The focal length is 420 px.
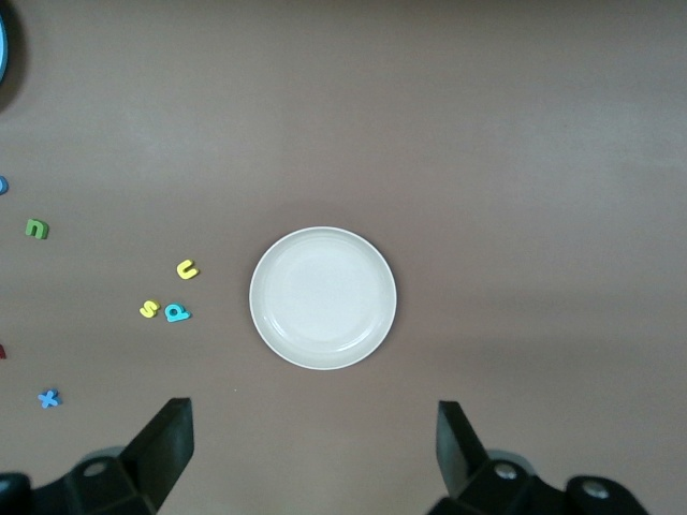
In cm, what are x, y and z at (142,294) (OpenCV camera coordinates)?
(-29.1, 5.0, 59.0)

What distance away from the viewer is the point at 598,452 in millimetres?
599

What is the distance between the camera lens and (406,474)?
61.5 centimetres

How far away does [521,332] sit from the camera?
22.84 inches

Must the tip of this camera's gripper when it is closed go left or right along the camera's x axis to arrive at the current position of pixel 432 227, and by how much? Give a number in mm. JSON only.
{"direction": "right", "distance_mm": 127}

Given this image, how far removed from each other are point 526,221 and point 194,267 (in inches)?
18.16

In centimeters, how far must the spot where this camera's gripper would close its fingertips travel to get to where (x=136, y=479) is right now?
6.9

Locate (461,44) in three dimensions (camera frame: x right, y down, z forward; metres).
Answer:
(0.148, -0.278, 0.533)

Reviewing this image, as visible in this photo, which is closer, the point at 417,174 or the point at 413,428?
the point at 417,174

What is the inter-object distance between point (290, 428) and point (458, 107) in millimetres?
509

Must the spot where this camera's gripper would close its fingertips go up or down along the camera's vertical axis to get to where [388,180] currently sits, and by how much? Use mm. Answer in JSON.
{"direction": "up", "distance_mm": 165}

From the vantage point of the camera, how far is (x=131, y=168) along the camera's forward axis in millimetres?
566

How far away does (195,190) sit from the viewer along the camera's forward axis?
1.860ft

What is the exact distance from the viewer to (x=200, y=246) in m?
0.578

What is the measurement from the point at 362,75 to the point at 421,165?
14.1cm

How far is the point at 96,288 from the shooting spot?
1.937ft

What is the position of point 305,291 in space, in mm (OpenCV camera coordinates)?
(-56, 44, 576)

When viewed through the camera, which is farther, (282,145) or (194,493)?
(194,493)

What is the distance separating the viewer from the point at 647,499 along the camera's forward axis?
1.985 ft

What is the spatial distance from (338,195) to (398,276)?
138 millimetres

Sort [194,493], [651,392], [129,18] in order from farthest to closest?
1. [194,493]
2. [651,392]
3. [129,18]

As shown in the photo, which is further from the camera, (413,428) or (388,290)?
(413,428)

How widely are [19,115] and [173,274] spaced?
0.296 metres

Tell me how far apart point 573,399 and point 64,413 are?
75.0 centimetres

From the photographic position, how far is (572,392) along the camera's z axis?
589 mm

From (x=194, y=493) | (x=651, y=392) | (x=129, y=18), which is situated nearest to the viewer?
(x=129, y=18)

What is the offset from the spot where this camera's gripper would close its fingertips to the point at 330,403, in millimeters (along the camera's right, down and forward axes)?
(-13, 151, 440)
